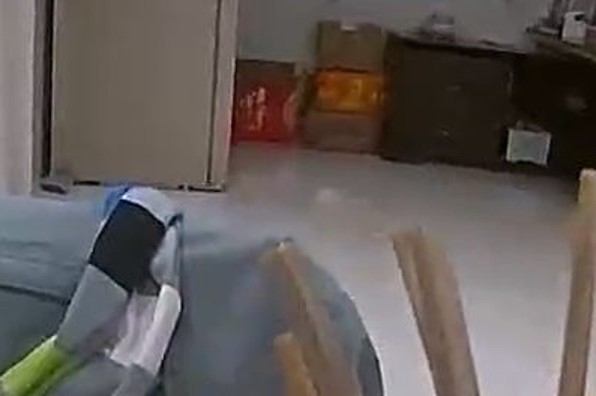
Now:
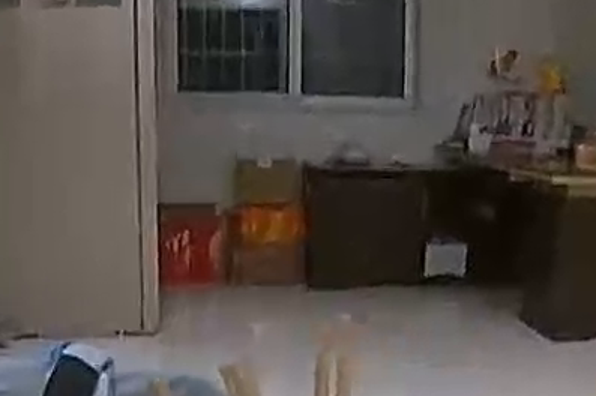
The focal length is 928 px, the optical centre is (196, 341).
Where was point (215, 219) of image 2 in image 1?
[293, 80]
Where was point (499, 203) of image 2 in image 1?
[589, 95]
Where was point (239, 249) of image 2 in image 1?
[315, 113]
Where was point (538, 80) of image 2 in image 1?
out of view
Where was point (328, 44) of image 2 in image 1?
out of view
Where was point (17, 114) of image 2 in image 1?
out of view
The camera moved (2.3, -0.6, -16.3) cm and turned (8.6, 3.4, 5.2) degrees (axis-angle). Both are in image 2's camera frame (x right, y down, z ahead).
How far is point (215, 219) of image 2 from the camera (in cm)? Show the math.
In image 1: (293, 80)
Lens distortion: too large to triangulate
Estimated depth ≈ 481.6 cm
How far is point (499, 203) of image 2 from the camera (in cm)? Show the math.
In image 1: (589, 95)
Lens distortion: too large to triangulate
Estimated depth ≈ 447.8 cm
